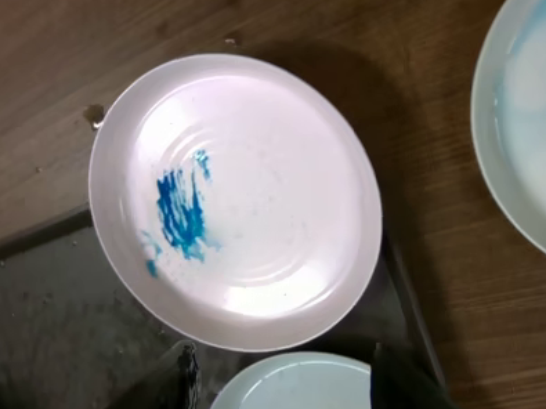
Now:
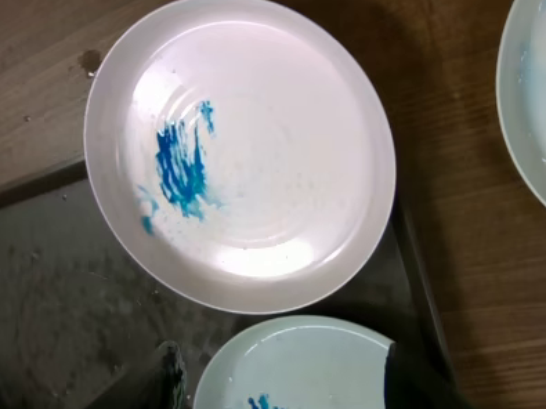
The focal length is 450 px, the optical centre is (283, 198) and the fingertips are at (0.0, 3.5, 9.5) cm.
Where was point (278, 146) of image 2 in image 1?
[271, 189]
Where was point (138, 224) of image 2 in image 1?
[143, 267]
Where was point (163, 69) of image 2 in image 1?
[161, 122]
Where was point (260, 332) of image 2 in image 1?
[263, 369]
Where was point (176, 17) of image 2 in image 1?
[171, 75]
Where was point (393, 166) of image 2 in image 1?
[378, 204]
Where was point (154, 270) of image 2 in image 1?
[158, 310]
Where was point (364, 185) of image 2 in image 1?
[353, 223]
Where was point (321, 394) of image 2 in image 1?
out of view
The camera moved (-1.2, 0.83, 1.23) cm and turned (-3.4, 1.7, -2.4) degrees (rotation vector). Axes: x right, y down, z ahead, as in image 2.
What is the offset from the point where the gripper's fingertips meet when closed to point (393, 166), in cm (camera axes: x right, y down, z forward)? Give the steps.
In image 1: (378, 204)
Lens distortion: small
Without the rotation = (378, 204) rotated by (3.4, -1.7, 2.4) degrees = (364, 181)
Disparity in x = 364 - 393 = -29 px
Pixels from centre = 364 - 283 = 81 px
Depth = (focal length * move right - pixels from centre * move ahead) / disparity = (450 * (-1.2) - 81 * 1.23) / (-29) = (-540 - 99.63) / (-29) = -639.63 / (-29) = 22.1 cm
Right of the camera = (x - centre x) * depth / focal length = (393 - 283) * 22.1 / 450 = 5.4 cm
Down from the camera = (y - centre y) * depth / focal length = (166 - 198) * 22.1 / 450 = -1.6 cm
Offset = (right, down, depth) - fingertips = (5.4, -1.6, 22.1) - (0.0, 3.5, 9.5) = (5.4, -5.1, 12.6) cm
Between the fingers? no
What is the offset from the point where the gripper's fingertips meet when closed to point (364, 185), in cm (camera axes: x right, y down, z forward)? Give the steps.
In image 1: (353, 223)
Lens distortion: small
Without the rotation = (353, 223) rotated by (3.4, -1.7, 2.4) degrees = (339, 199)
Disparity in x = 339 - 364 = -25 px
Pixels from centre = 339 - 283 = 56 px
Depth = (focal length * move right - pixels from centre * move ahead) / disparity = (450 * (-1.2) - 56 * 1.23) / (-25) = (-540 - 68.88) / (-25) = -608.88 / (-25) = 24.4 cm
Right of the camera = (x - centre x) * depth / focal length = (364 - 283) * 24.4 / 450 = 4.4 cm
Down from the camera = (y - centre y) * depth / focal length = (185 - 198) * 24.4 / 450 = -0.7 cm
Offset = (right, down, depth) - fingertips = (4.4, -0.7, 24.4) - (0.0, 3.5, 9.5) = (4.4, -4.2, 14.9) cm
Between the fingers? no
